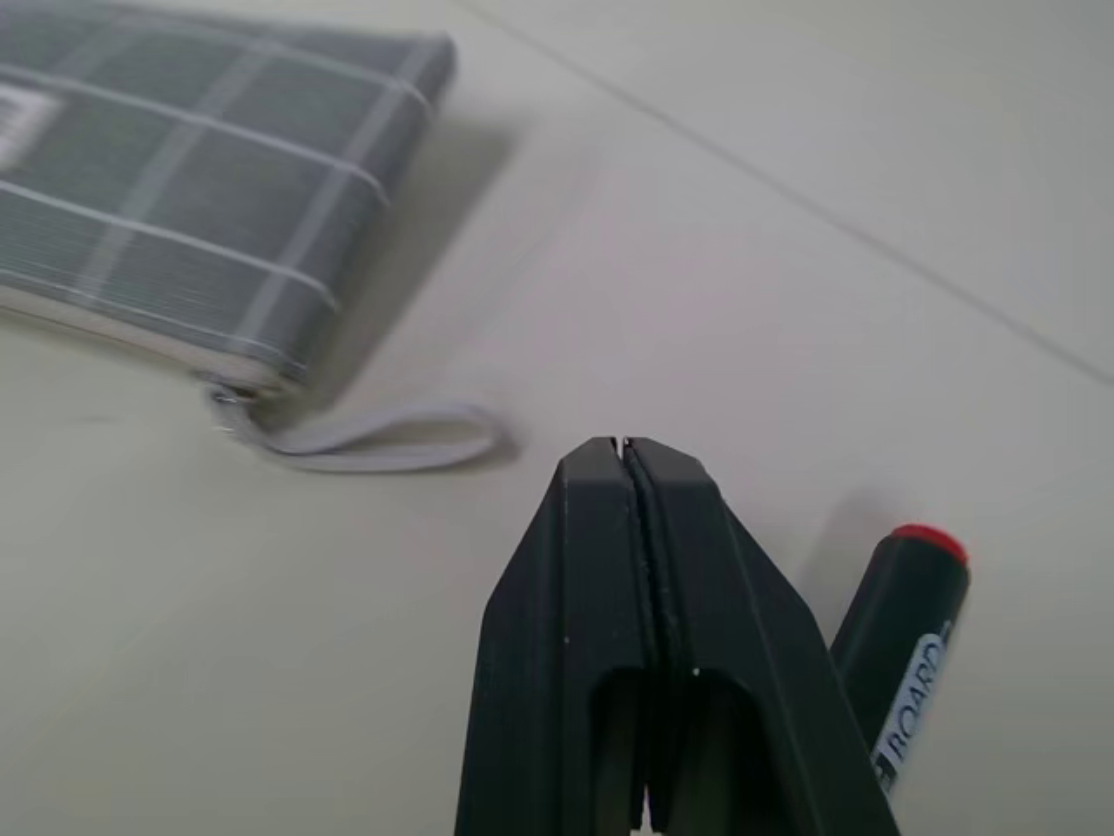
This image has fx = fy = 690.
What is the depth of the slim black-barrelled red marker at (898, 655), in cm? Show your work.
Physical size ≈ 2.1 cm
Edges: (838, 632), (939, 671)
Apparent size = √((939 − 838)² + (671 − 632)²) = 108 px
Depth = focal length × physical size / apparent size = 690 × 2.1 / 108 = 13.4 cm
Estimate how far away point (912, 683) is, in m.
0.13
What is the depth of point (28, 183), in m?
0.17
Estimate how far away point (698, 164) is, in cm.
24.4
